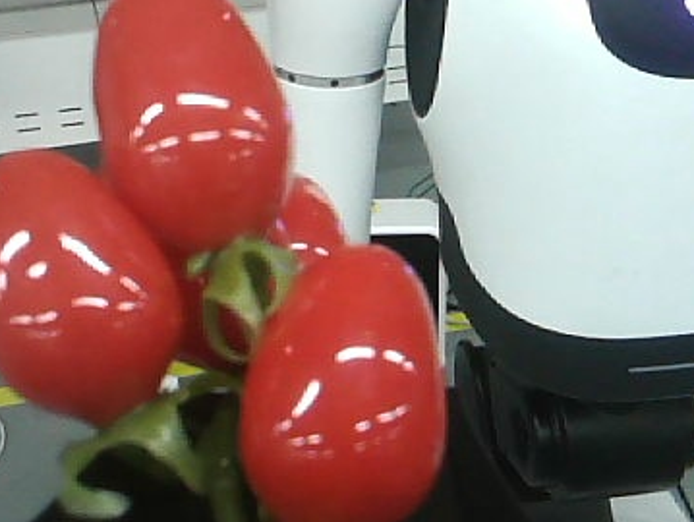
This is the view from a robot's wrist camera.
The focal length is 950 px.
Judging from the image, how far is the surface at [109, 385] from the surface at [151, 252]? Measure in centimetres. 1.3 centimetres
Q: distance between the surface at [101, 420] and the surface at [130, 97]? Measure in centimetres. 3.2 centimetres
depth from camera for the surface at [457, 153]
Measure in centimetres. 67.0 centimetres
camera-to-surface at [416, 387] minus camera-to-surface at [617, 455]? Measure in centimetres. -75.1 centimetres
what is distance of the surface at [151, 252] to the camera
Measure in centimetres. 9.1 centimetres
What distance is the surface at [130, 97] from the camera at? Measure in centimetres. 9.2 centimetres
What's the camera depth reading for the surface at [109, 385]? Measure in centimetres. 9.0 centimetres
